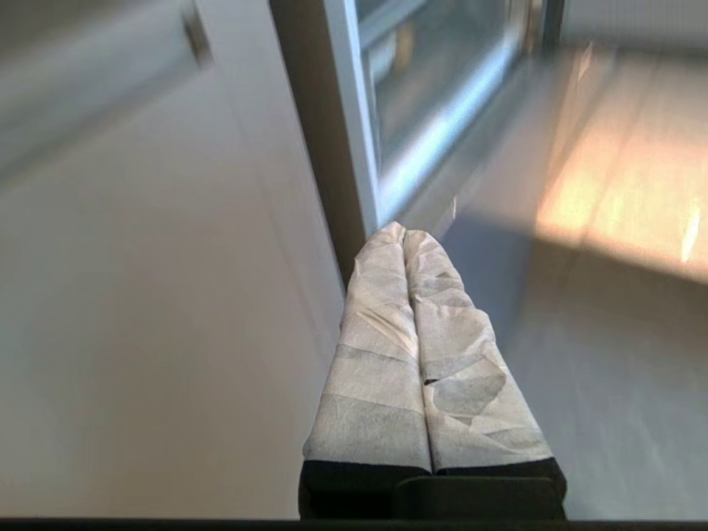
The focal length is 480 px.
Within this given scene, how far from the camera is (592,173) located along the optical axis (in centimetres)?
173.6

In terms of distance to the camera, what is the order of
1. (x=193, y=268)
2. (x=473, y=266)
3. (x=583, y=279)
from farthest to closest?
1. (x=583, y=279)
2. (x=473, y=266)
3. (x=193, y=268)

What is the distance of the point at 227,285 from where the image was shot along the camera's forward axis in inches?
15.52

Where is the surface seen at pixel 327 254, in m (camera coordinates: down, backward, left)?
(-0.013, -0.518, 0.028)

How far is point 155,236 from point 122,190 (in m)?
0.040

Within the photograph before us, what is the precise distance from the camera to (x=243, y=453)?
1.623 ft

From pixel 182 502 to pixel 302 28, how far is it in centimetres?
42.1

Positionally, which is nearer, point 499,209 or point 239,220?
point 239,220

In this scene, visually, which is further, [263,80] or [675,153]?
[675,153]

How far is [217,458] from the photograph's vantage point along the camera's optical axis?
1.499 ft

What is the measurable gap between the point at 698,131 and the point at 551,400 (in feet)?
4.400

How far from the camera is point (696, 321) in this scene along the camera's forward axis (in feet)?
4.194

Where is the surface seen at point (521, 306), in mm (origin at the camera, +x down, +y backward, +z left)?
(119, -1388, -485)

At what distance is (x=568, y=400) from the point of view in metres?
1.184

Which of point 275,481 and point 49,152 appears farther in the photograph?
point 275,481

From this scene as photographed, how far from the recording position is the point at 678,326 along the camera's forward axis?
4.184ft

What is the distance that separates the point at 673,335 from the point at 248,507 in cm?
121.4

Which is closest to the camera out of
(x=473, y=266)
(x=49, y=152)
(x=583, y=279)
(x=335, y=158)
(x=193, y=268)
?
(x=49, y=152)

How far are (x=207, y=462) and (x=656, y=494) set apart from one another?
102.4cm

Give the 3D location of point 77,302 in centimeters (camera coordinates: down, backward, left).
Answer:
(2.2, -28.3, 16.2)

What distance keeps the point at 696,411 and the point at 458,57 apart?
1.036 meters

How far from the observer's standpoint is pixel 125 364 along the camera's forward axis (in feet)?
1.072

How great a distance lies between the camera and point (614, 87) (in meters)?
2.093
